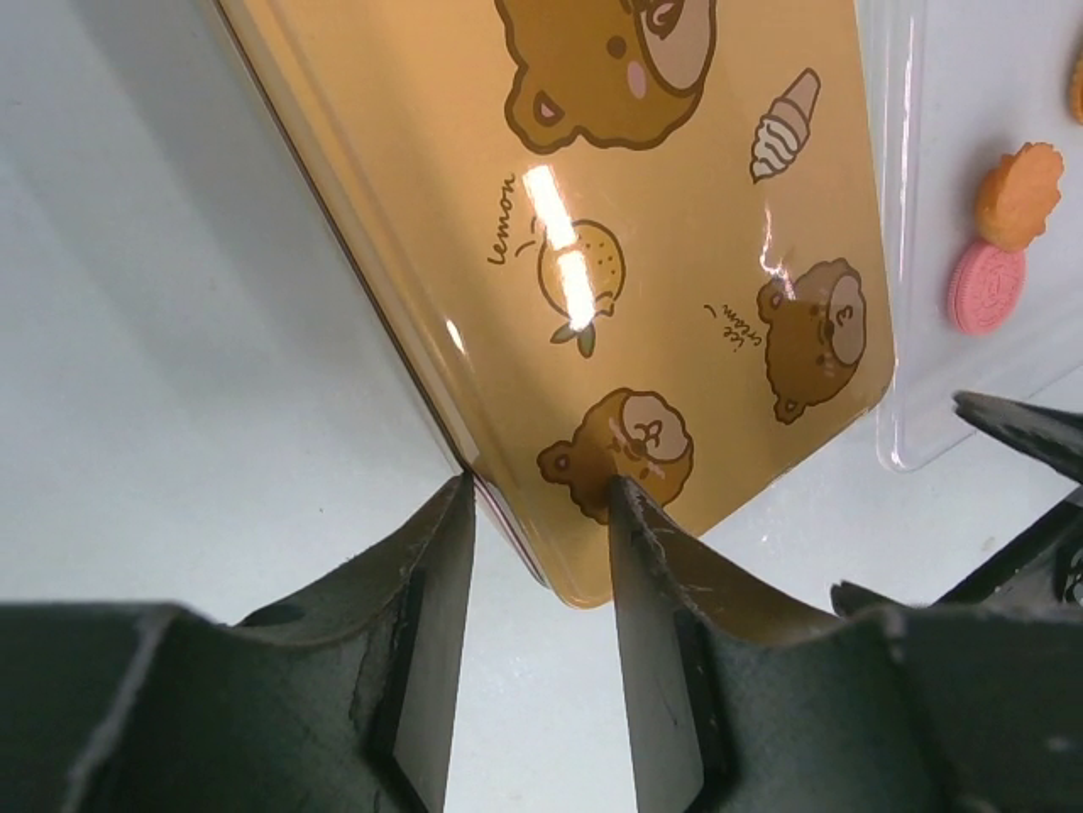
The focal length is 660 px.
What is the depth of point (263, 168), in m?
0.152
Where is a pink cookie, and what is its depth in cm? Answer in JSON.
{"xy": [990, 275], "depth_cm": 29.2}
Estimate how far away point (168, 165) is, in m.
0.143
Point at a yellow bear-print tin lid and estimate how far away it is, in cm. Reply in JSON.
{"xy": [599, 204], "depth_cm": 13.3}
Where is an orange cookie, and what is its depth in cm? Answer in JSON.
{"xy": [1017, 195], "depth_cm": 26.7}
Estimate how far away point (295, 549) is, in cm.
19.2
